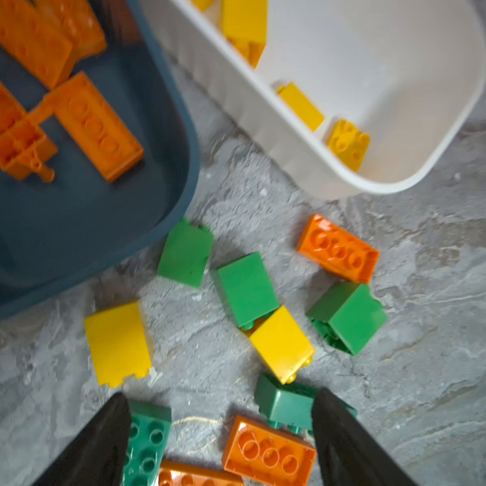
To line the small yellow plastic brick at pixel 299,103 up horizontally with the yellow lego at pixel 113,326 in the image, which way should it slide, left or right?
Answer:
left
To bring the large green brick at pixel 348,316 to the middle of the view, should the image content be dragged right or left?
Answer:
left
Suppose the large green brick at pixel 348,316 is moved to where the yellow lego at pixel 113,326 now sits. Which way does it go in the image, right or left?
Answer:
left
